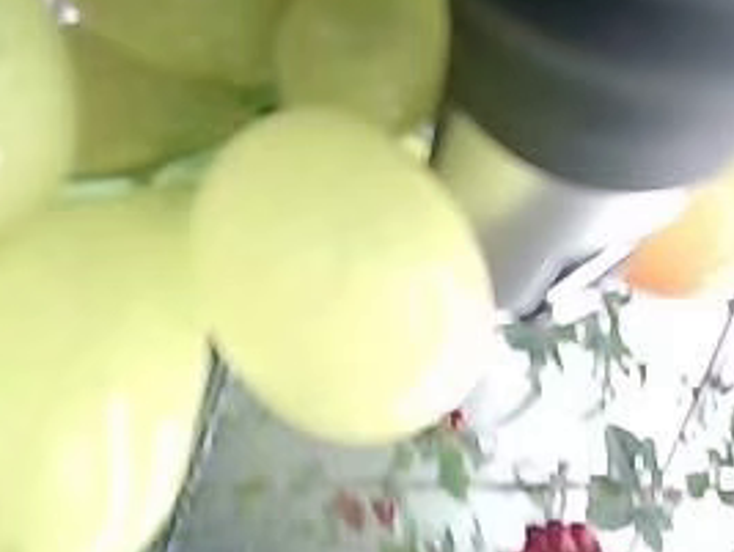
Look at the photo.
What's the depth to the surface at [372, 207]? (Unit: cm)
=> Around 7.4cm.
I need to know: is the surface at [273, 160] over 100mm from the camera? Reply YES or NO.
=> NO.
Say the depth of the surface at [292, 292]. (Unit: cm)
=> Around 7.4cm.
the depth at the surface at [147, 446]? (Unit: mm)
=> Around 77mm.
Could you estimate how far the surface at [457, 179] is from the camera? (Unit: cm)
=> Around 8.5cm.
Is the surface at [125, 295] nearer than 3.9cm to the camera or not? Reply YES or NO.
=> NO.
